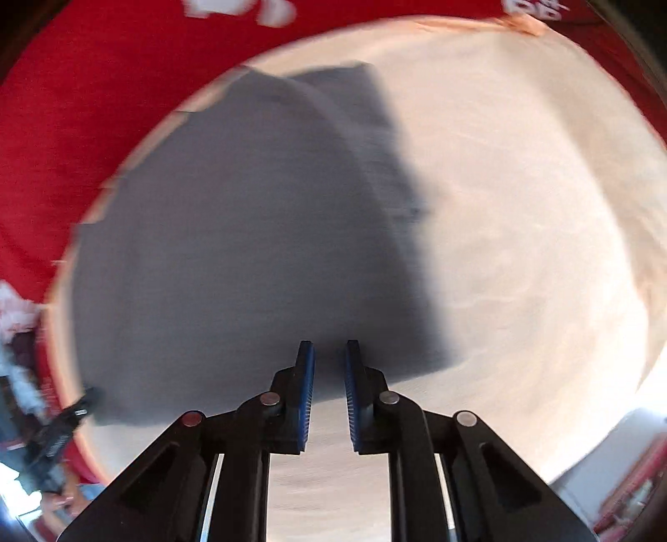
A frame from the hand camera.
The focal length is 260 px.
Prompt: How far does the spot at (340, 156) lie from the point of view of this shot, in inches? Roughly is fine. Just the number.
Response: 6

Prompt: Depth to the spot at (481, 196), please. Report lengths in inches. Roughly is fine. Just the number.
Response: 5

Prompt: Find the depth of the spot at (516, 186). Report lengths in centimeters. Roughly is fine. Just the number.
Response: 13

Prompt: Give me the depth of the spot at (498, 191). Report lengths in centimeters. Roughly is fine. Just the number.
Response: 13

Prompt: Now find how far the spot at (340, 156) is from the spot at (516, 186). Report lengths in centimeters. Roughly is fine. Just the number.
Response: 12

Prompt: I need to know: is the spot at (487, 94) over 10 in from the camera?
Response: No.

